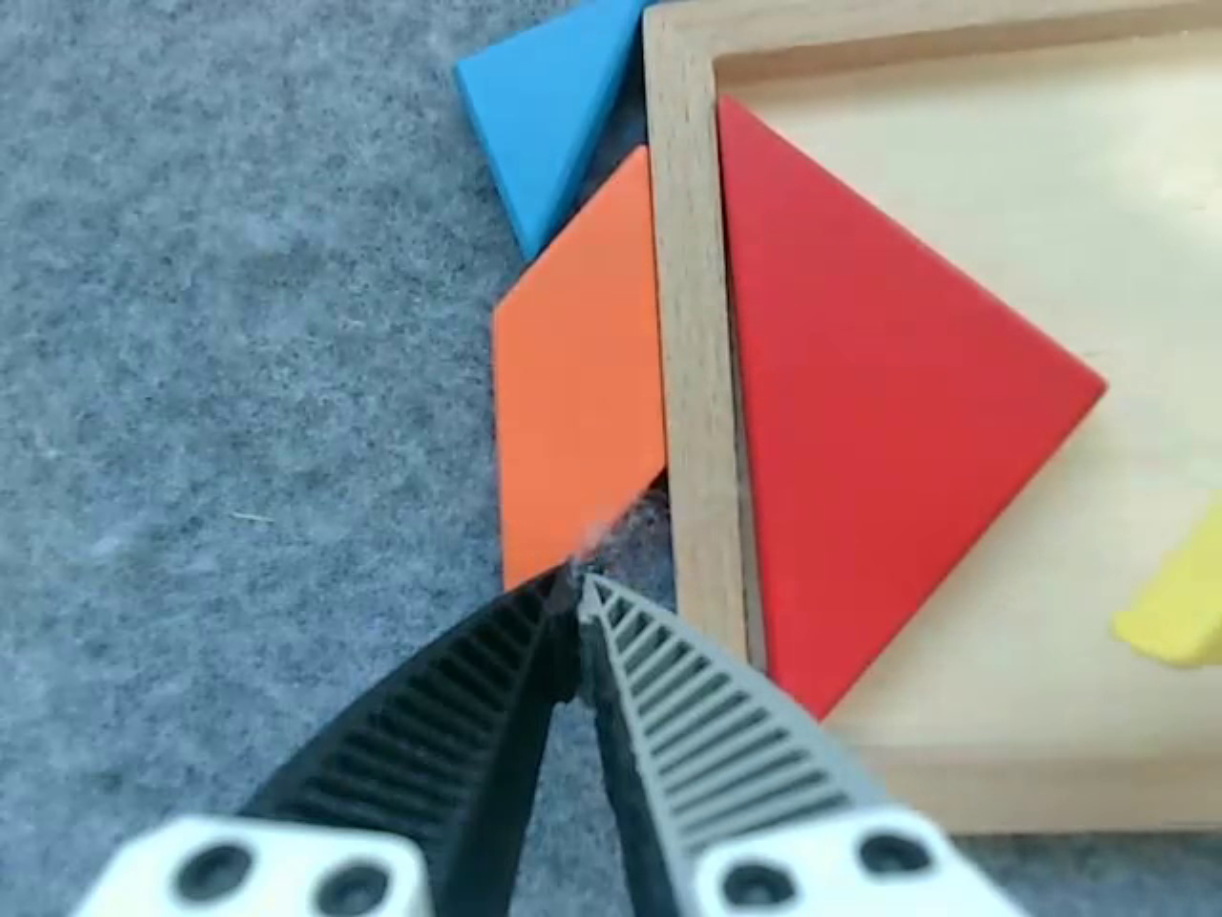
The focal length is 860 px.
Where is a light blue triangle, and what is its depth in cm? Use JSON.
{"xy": [556, 98], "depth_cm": 12.9}
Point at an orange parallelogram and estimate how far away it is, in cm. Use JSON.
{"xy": [577, 383], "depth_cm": 12.4}
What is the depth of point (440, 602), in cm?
13.3
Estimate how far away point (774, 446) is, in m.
0.120
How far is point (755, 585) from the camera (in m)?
0.122
